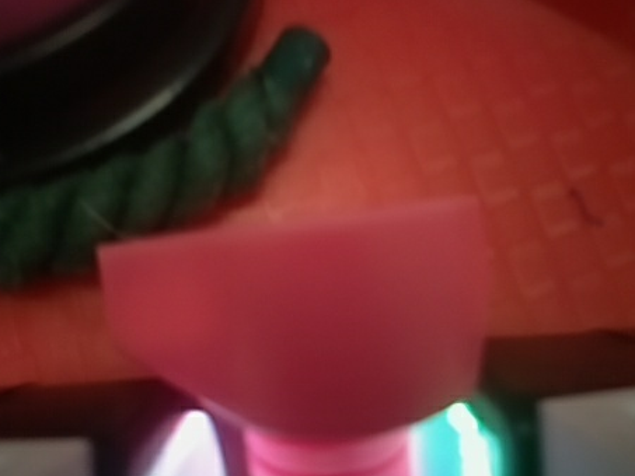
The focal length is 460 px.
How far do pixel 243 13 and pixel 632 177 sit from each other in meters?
0.071

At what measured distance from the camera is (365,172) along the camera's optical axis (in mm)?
73

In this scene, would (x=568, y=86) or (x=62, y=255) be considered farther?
(x=568, y=86)

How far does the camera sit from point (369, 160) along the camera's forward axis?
7.3 cm

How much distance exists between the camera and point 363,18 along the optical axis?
0.259 ft

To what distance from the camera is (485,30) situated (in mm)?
82

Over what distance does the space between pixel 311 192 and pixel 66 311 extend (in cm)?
3.9

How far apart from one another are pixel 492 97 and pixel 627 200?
0.097 ft

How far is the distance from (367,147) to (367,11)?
2.5cm

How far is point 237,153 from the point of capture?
0.202ft

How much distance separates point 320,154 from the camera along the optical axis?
72 mm

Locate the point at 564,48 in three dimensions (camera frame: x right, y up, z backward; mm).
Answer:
(46, 35, -83)

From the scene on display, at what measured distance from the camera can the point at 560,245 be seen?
7.5cm

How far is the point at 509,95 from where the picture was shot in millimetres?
80

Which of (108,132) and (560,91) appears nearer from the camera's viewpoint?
(108,132)

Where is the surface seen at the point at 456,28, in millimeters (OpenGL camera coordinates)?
(25, 37, -81)

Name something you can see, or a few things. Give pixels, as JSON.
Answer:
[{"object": "pink toy", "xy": [311, 324]}]
